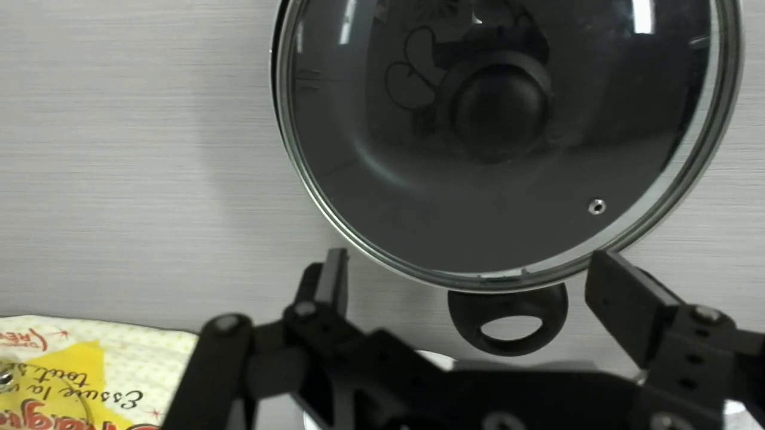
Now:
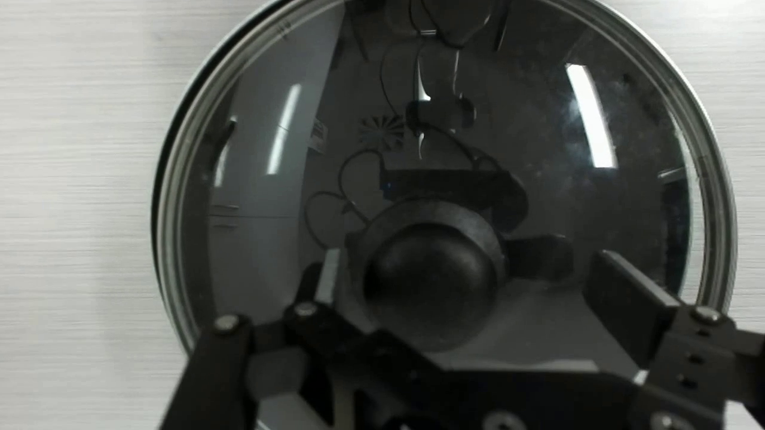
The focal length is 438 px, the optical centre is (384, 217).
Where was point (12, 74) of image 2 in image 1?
out of view
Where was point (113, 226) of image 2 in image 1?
[208, 85]
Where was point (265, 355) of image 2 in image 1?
on the gripper
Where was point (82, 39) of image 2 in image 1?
out of view
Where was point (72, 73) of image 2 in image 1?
out of view
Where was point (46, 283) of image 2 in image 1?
[156, 135]
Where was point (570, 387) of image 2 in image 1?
on the gripper
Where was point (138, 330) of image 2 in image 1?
[233, 175]
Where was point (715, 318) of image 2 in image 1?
on the gripper
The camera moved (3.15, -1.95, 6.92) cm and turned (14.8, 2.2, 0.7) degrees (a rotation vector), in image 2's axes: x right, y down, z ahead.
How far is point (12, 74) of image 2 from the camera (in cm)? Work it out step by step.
Same point in image 1: out of view, so can't triangulate
Estimated depth: about 30.8 cm
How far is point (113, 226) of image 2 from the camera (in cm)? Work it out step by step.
Same point in image 1: (208, 85)
Lens distortion: small
With the camera's turn undone = (208, 85) rotated by (-14.8, -2.2, -0.7) degrees = (195, 203)
Disparity in x = 195 - 113 = 82 px
Pixels from centre = 195 - 384 = -189 px
Depth = (focal length * move right - pixels from centre * move ahead) / disparity = (438 * 3.15 - (-189) * 6.92) / 82 = (1379.7 - (-1307.88)) / 82 = 2687.58 / 82 = 32.8 cm
